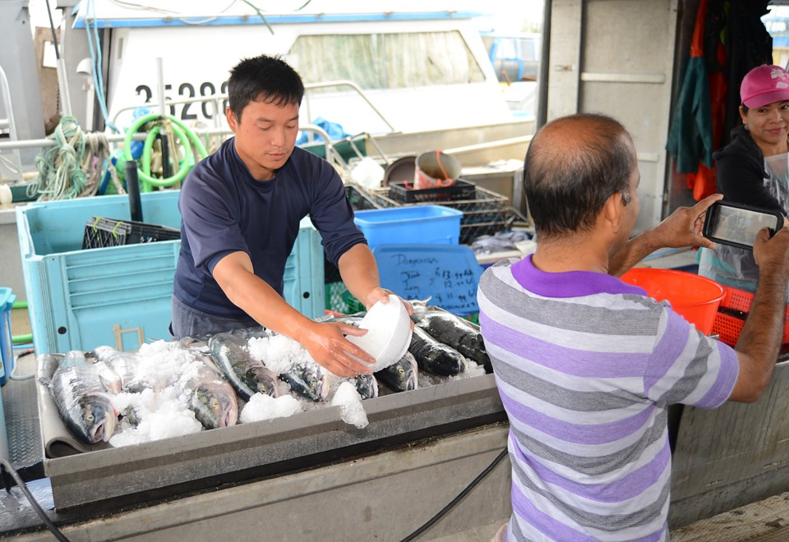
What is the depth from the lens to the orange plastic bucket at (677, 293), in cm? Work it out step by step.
Opposite edges: (625, 273), (712, 330)
True span parallel to the image plane ≈ 35.5 cm
Span in the image = √((712 − 625)² + (330 − 273)²) = 104 px
Focal length ≈ 700 px
Depth = focal length × true span / span in the image = 700 × 35.5 / 104 = 238.9 cm
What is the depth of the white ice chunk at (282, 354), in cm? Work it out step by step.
Opposite edges: (248, 340), (316, 367)
True span parallel to the image plane ≈ 19.5 cm
Span in the image = √((316 − 248)² + (367 − 340)²) = 73 px
Depth = focal length × true span / span in the image = 700 × 19.5 / 73 = 187.0 cm
